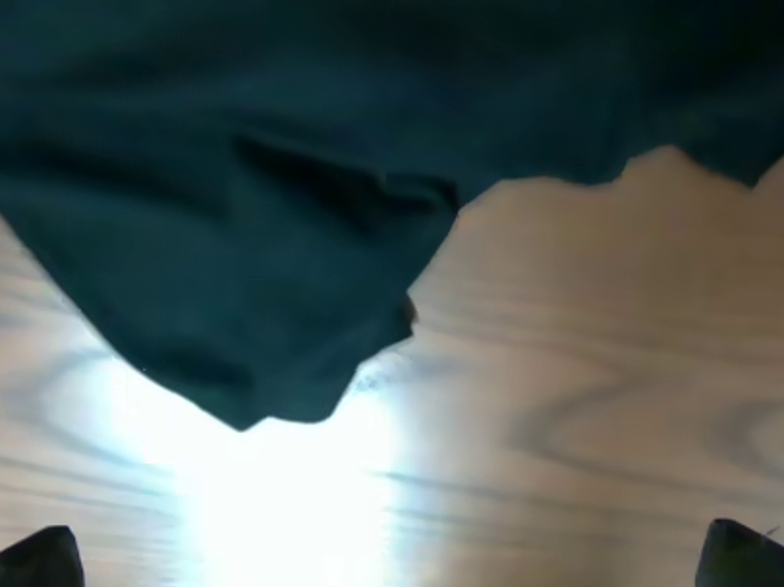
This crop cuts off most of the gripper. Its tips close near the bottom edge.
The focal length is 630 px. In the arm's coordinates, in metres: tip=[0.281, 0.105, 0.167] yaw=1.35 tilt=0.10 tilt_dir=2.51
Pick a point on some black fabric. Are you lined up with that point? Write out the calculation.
Black fabric: at (228, 153)
Where the gripper would land: (370, 287)
Gap right in the image ≈ -0.053 m
Gap up in the image ≈ 0.055 m
Image right, in the arm's axes = (cos(yaw), sin(yaw)) = (cos(1.35), sin(1.35)) = (0.219, 0.976)
Image up, in the arm's axes = (-sin(yaw), cos(yaw)) = (-0.976, 0.219)
Move = gap right × image right + gap up × image up = -0.053 × (0.219, 0.976) + 0.055 × (-0.976, 0.219) = (-0.065, -0.040) m
Target = tip + move = (0.281, 0.105) + (-0.065, -0.040) = (0.216, 0.065) m
Length of the move = √((-0.065)² + (-0.040)²) = 0.076 m
Lined up (within 0.02 m)? 0.076 ≥ 0.02, so no
